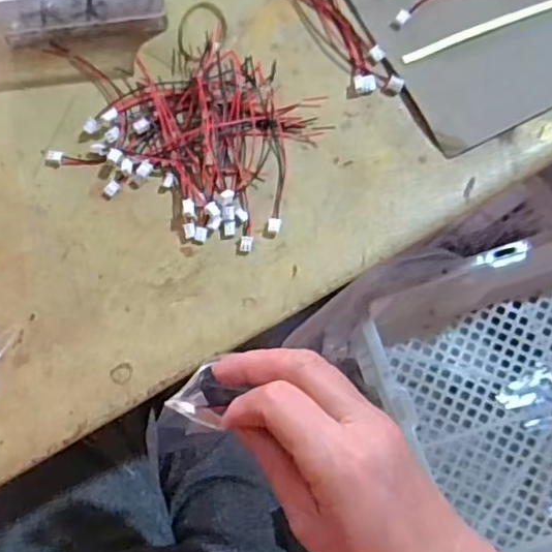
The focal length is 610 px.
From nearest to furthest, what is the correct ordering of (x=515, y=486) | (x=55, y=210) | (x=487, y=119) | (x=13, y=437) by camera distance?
(x=13, y=437), (x=55, y=210), (x=487, y=119), (x=515, y=486)

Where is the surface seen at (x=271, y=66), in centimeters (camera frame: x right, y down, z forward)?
(-0.4, -12.8, 38.4)

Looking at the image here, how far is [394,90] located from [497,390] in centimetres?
51.7

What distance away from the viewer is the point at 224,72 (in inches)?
14.66

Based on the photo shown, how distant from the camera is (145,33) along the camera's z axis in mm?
380

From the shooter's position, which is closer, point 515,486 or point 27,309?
point 27,309

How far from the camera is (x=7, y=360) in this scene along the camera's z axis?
0.327 meters

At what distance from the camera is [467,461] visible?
0.759 m

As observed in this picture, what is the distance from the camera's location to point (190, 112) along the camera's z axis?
1.207ft

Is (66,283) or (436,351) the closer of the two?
(66,283)

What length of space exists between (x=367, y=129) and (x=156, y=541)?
1.301ft

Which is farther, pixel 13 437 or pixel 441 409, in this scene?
pixel 441 409

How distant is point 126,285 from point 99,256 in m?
0.024

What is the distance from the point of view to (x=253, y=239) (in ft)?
1.165

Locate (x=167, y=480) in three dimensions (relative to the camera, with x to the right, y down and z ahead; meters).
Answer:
(-0.117, 0.222, 0.641)

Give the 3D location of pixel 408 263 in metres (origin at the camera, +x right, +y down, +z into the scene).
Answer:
(0.183, -0.017, 0.889)

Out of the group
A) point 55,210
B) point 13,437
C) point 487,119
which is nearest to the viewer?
point 13,437

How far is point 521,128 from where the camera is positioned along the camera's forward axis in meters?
0.387

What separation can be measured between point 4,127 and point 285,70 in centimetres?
17.6

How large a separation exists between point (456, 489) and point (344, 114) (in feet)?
1.778

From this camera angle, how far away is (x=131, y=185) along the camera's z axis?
35.6cm

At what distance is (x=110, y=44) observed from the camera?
378 mm

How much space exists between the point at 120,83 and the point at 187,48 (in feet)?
0.153
